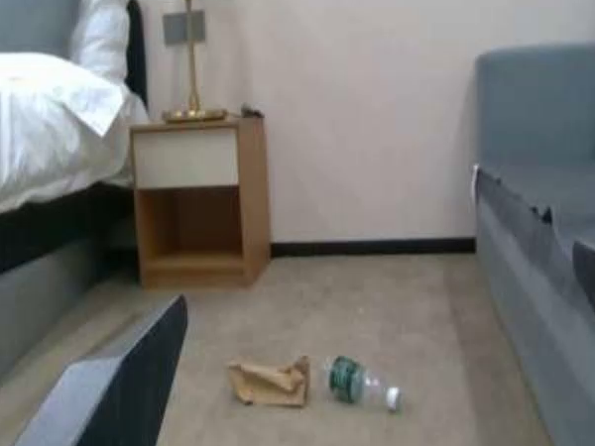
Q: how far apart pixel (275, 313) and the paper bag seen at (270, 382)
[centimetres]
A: 43.8 centimetres
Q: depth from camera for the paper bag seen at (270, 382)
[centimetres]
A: 103.6 centimetres
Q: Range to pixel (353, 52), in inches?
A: 71.0 inches
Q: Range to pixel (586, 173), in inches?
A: 43.8 inches
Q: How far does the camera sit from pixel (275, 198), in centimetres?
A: 194.7 centimetres
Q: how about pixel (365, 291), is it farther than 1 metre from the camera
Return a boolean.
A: true
